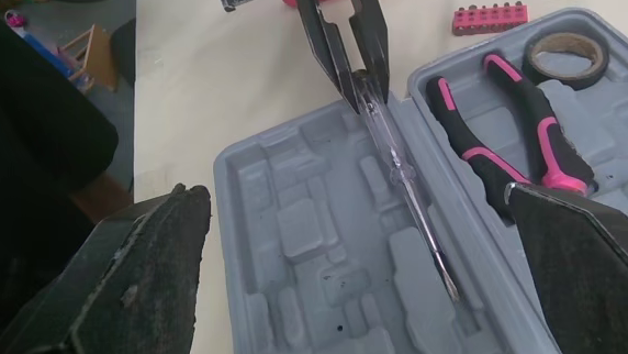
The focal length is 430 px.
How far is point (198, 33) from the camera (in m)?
0.41
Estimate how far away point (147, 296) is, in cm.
6.5
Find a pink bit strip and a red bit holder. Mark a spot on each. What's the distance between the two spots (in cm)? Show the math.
Pink bit strip: pixel (475, 152), depth ≈ 21.7 cm
Red bit holder: pixel (475, 20), depth ≈ 29.3 cm
Gap in the image plane ≈ 9.5 cm
Depth gap = 29.3 - 21.7 = 7.6 cm
Straight-line distance = sqrt(gap in the image plane^2 + depth gap^2) = sqrt(9.5^2 + 7.6^2) = 12.2 cm
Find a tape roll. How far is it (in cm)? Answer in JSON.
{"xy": [563, 42], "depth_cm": 25.1}
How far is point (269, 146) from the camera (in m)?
0.27
